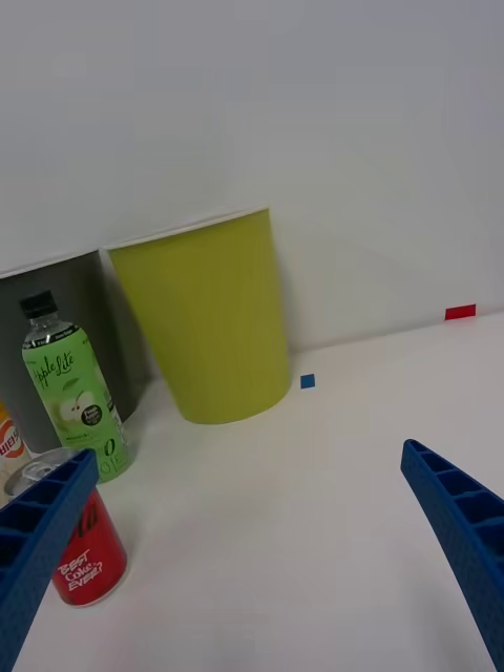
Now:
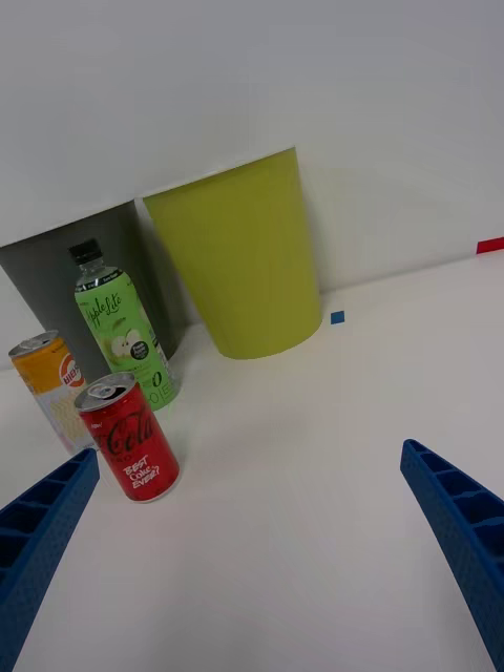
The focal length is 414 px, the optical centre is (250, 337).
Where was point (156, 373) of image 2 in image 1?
[110, 440]
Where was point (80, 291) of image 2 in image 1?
[28, 348]
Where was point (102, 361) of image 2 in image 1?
[48, 426]
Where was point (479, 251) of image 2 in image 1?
[447, 317]
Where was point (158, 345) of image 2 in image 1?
[113, 409]
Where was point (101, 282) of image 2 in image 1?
[53, 340]
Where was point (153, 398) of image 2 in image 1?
[104, 468]
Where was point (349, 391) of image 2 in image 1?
[321, 467]
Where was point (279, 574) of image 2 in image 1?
out of view
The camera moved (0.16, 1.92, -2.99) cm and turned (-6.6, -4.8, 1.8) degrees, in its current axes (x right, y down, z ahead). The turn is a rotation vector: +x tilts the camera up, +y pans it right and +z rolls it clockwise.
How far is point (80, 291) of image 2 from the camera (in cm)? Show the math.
Match in image 1: (28, 348)
Lens distortion: small
Without the rotation = (28, 348) rotated by (6.6, 4.8, -1.8) degrees = (70, 307)
Parallax in y = 307 − 291 = 16 px
Pixels from centre = 307 − 337 = -30 px
Depth = (focal length × move down − pixels from centre × move ahead) ÷ parallax = (414 × 1.92 − (-30) × (-2.99)) ÷ 16 = (794.88 − 89.7) ÷ 16 = 705.18 ÷ 16 = 44.1 cm
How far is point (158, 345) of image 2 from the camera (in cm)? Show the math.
Match in image 1: (113, 409)
Lens distortion: small
Without the rotation = (113, 409) rotated by (6.6, 4.8, -1.8) degrees = (154, 363)
Parallax in y = 363 − 345 = 18 px
Pixels from centre = 363 − 337 = 26 px
Depth = (focal length × move down − pixels from centre × move ahead) ÷ parallax = (414 × 1.92 − 26 × (-2.99)) ÷ 18 = (794.88 − (-77.74)) ÷ 18 = 872.62 ÷ 18 = 48.5 cm
